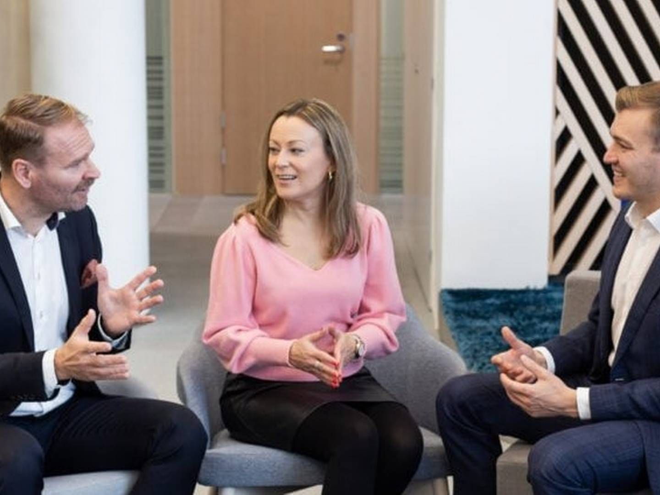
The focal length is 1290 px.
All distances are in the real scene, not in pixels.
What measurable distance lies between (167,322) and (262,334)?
3.78m

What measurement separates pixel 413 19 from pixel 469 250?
2099mm

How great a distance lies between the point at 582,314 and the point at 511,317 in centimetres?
258

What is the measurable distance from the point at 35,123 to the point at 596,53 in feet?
14.9

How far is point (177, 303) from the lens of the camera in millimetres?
7331

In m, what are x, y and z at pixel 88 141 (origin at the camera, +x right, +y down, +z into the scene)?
(-0.56, -0.24, 2.97)

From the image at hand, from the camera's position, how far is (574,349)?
3125 mm

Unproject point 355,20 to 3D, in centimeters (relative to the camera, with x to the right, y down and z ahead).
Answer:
(22, -194, 1099)

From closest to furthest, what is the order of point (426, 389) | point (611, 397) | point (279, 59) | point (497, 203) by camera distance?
1. point (611, 397)
2. point (426, 389)
3. point (497, 203)
4. point (279, 59)

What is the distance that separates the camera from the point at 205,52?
1118cm

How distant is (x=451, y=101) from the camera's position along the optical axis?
21.1 ft

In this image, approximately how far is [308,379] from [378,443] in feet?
1.13

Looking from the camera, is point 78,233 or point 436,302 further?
point 436,302

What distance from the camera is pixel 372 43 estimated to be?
1098cm

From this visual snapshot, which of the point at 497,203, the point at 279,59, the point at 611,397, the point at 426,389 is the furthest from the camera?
the point at 279,59

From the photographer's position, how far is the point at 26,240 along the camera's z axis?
2.93 metres

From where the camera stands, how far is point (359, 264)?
3.35 meters

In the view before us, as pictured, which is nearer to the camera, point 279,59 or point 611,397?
point 611,397

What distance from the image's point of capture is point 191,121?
444 inches

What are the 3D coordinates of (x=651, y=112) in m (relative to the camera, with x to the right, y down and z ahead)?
(0.71, -0.30, 2.84)

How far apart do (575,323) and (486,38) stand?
321 cm

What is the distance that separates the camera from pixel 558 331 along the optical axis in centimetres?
566

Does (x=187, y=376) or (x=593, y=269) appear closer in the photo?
(x=187, y=376)
